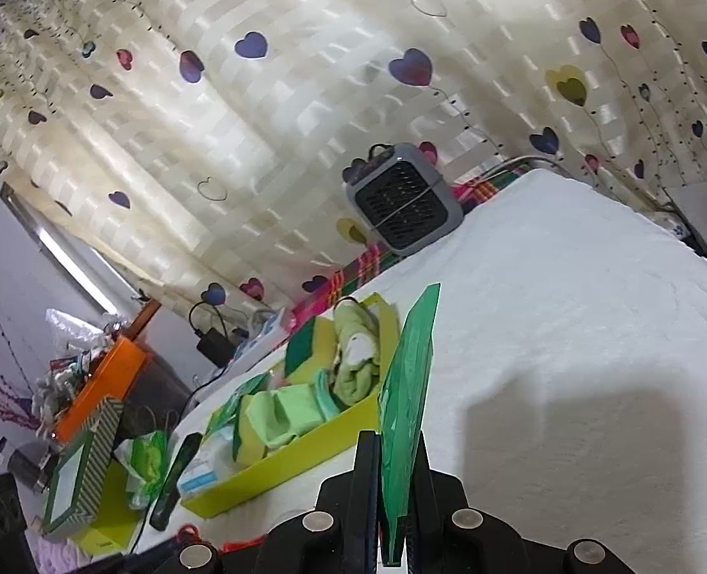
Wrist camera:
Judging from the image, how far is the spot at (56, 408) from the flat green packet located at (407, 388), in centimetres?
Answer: 88.0
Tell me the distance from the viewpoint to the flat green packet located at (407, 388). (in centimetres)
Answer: 8.9
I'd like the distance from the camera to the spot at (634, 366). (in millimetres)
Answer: 172
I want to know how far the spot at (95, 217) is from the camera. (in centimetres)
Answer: 61.2
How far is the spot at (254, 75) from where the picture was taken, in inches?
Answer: 20.9
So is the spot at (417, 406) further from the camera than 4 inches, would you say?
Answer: no
